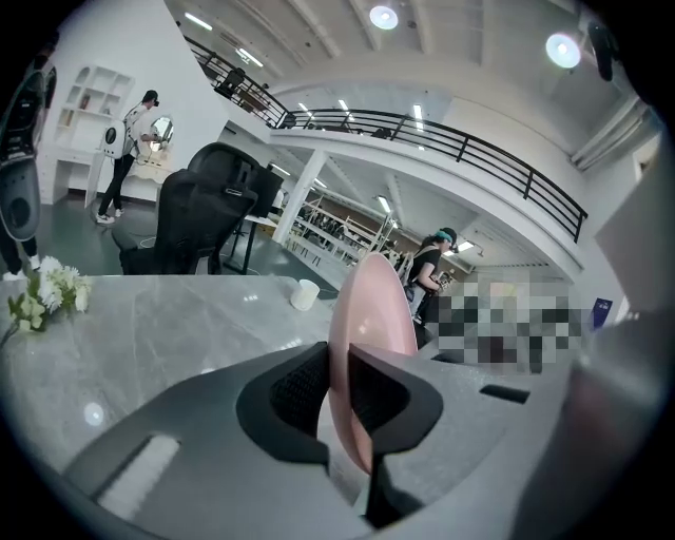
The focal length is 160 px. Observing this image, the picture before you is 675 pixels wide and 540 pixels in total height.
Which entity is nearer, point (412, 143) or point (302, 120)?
point (412, 143)

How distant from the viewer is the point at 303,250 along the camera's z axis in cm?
389.6

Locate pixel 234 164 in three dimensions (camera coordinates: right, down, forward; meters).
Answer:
(-0.401, -0.406, 0.510)

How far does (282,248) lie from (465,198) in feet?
11.846

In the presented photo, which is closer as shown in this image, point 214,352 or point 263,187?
point 214,352

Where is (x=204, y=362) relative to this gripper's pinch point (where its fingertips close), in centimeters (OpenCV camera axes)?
(-27.0, 14.1, 12.5)

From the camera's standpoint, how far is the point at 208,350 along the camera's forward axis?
0.261 meters

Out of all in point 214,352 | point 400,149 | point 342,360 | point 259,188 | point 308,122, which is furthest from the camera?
point 308,122

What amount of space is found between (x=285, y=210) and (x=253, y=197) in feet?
9.322

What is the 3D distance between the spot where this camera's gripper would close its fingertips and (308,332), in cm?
42.7

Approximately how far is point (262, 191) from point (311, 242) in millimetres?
2632

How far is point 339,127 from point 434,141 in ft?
6.737

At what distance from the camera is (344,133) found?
2.611 meters

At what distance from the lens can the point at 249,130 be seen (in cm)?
311.2

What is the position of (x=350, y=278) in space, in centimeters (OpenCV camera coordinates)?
(1.2, 1.1, 12.1)

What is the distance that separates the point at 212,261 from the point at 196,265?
0.133 metres

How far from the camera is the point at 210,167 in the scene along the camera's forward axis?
1.464 feet

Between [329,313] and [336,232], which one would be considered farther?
[336,232]

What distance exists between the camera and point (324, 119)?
314.3cm

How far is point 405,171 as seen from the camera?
2.225 m

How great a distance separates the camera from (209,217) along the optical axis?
22.37 inches

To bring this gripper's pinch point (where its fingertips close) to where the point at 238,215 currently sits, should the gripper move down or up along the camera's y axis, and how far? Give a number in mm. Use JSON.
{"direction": "up", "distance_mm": 318}

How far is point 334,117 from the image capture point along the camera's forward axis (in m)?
3.015

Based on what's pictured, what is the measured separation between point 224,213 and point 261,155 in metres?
5.060

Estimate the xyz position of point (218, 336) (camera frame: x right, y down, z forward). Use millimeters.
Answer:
(-273, 169, 306)

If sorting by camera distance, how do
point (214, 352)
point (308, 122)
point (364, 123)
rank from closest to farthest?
point (214, 352)
point (364, 123)
point (308, 122)

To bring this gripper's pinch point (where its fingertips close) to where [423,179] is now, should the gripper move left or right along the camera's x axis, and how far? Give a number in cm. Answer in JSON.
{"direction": "right", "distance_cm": 136.7}
